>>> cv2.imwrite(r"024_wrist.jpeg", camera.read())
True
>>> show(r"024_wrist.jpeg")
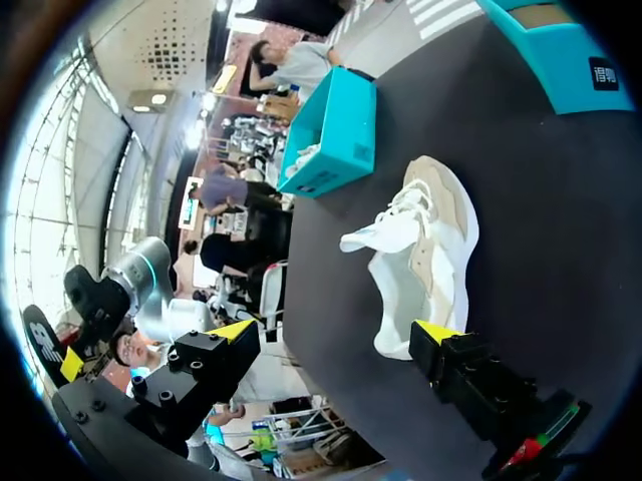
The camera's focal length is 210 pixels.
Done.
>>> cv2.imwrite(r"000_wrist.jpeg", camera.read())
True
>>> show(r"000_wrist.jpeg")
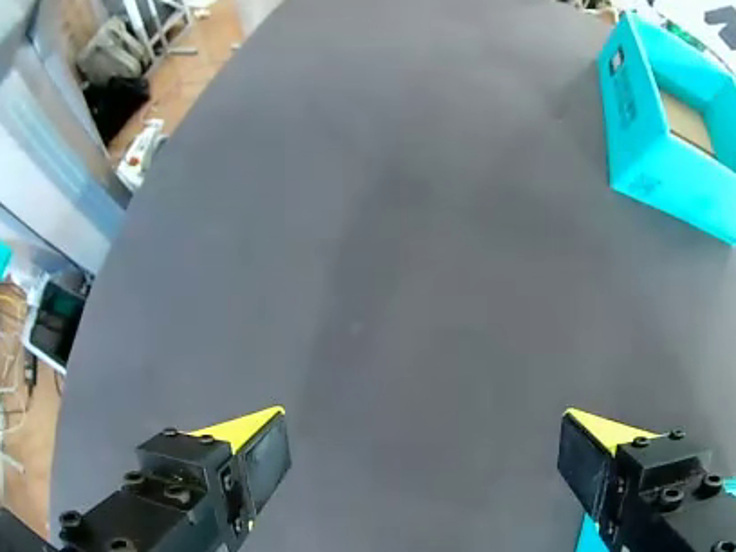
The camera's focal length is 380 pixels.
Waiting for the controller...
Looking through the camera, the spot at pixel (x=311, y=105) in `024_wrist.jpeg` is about 24 inches away.
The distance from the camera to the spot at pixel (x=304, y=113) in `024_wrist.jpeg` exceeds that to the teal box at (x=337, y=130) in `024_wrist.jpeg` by 9 inches.
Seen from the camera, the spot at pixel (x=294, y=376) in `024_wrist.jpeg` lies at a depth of 35 inches.
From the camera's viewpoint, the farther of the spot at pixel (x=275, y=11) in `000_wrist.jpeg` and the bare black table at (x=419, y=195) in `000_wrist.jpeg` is the spot at pixel (x=275, y=11) in `000_wrist.jpeg`.
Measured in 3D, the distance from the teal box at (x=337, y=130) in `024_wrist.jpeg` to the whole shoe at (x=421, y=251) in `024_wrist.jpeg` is 14 inches.
